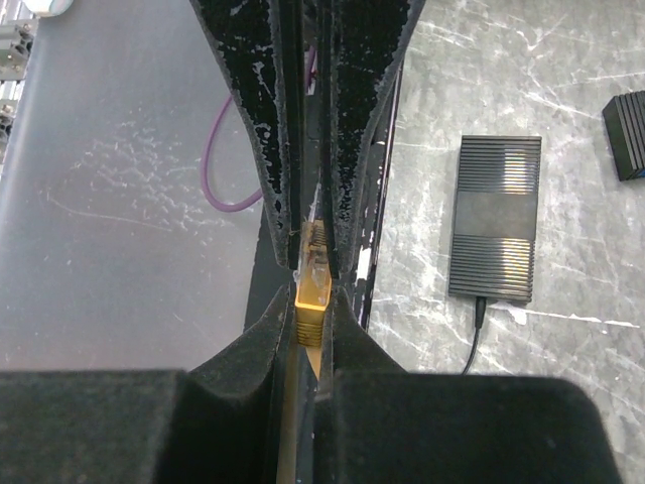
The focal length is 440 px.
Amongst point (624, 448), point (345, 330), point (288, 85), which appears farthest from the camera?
point (624, 448)

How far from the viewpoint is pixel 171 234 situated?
48.2 cm

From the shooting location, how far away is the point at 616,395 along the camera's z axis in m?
0.340

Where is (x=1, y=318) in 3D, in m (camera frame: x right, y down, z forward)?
(-0.392, 0.093, 0.538)

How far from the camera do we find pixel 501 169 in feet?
1.208

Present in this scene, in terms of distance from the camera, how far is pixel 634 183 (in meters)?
0.360

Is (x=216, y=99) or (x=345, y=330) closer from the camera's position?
(x=345, y=330)

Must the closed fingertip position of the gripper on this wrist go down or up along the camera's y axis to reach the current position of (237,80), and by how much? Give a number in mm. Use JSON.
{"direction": "up", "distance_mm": 45}

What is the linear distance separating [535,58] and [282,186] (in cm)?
40.7

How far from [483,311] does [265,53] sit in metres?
0.347

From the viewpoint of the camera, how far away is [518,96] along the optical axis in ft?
1.311

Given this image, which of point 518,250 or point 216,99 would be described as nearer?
point 518,250

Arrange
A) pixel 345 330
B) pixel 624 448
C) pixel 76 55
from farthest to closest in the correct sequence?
pixel 76 55
pixel 624 448
pixel 345 330

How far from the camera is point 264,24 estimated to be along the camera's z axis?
0.067 m

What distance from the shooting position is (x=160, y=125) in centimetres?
51.2

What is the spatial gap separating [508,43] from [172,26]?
386 mm

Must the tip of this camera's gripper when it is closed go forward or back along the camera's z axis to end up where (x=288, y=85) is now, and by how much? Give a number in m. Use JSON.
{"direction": "back", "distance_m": 0.075}

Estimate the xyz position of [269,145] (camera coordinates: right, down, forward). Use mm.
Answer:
(-10, -18, 82)

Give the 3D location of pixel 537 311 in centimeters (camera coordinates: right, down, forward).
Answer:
(18.3, 5.9, 36.7)

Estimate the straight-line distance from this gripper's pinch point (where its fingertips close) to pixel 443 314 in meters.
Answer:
0.268

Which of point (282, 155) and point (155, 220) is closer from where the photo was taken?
point (282, 155)

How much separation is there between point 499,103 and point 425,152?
81 millimetres

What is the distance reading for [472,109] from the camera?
1.347 feet

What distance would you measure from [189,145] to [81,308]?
0.734ft

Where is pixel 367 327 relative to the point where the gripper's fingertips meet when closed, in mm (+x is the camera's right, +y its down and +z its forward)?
(45, 61, 258)

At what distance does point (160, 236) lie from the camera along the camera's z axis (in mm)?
486

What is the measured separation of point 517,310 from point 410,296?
0.092 m
